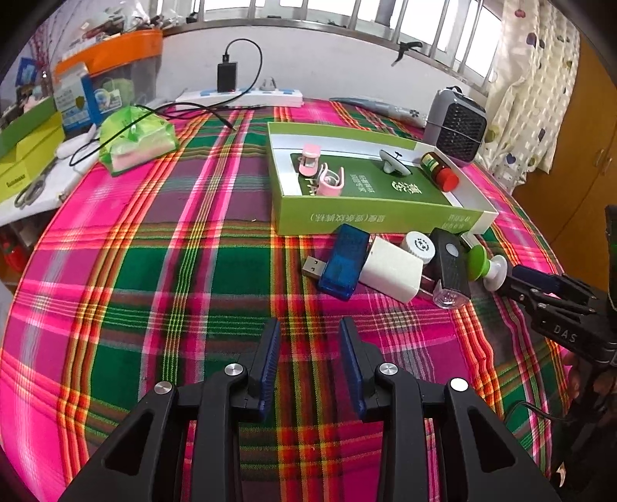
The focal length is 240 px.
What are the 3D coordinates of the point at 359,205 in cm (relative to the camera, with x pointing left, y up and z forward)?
(-3.6, 3.9, 15.7)

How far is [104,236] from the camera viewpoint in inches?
5.67

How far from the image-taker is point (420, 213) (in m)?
0.17

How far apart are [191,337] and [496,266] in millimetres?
230

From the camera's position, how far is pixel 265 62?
0.46m

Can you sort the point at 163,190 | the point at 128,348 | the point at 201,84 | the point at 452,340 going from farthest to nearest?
the point at 201,84
the point at 163,190
the point at 452,340
the point at 128,348

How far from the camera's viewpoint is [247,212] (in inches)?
7.12

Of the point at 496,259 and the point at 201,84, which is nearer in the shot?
the point at 496,259

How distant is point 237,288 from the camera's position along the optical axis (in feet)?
0.46

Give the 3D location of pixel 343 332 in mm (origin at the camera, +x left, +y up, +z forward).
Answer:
(-16, -32, 105)

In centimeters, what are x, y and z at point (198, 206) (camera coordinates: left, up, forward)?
(9.0, 4.7, 17.9)

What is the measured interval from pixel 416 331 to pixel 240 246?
0.13 meters

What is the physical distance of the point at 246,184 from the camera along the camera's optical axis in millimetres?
205

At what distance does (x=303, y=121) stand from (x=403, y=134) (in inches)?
8.19

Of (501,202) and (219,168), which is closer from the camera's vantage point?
(219,168)

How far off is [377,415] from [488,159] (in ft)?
2.68

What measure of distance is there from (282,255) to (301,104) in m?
0.38

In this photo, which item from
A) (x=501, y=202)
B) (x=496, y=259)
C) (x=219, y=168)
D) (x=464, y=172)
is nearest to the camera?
(x=496, y=259)

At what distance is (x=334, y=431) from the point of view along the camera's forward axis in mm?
96

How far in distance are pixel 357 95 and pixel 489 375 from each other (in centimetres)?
73.5

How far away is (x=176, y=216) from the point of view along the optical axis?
0.17m

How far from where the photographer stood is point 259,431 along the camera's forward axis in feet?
0.30

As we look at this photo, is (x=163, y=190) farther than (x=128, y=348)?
Yes
